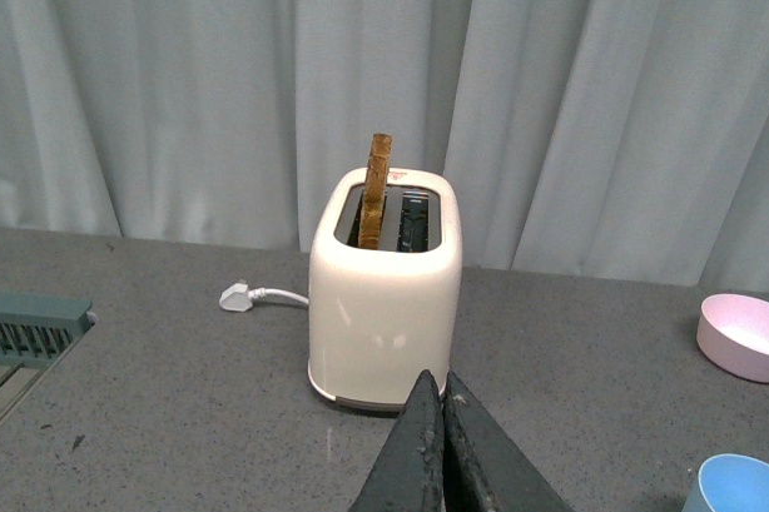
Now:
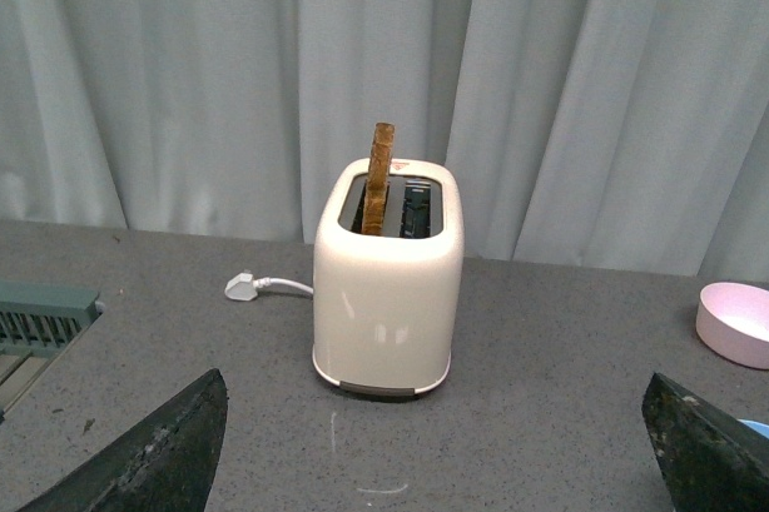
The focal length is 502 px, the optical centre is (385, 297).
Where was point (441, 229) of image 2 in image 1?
[439, 242]
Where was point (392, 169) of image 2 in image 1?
[389, 179]
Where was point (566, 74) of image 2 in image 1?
[566, 83]
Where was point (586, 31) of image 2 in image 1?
[587, 40]
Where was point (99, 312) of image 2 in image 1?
[91, 323]
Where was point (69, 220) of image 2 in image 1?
[62, 228]
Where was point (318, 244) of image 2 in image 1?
[314, 257]
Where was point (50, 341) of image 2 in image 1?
[41, 351]
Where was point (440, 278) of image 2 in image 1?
[438, 292]
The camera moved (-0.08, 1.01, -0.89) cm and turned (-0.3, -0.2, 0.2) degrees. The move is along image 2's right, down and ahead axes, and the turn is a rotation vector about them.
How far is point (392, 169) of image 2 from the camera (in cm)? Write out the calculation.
Same point in image 1: (389, 179)
Lens distortion: small
With the camera's turn undone = (389, 179) rotated by (0.3, 0.2, -0.2) degrees = (390, 176)
Shift in y = 176 - 169 = 7 px, too small to triangulate
Depth ≈ 53.3 cm
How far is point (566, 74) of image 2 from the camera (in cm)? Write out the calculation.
Same point in image 1: (566, 83)
Lens distortion: small
With the camera's turn undone = (566, 83) rotated by (0.3, 0.2, -0.2) degrees = (568, 79)
Shift in y = 79 - 74 = 5 px, too small to triangulate
Depth ≈ 58.7 cm
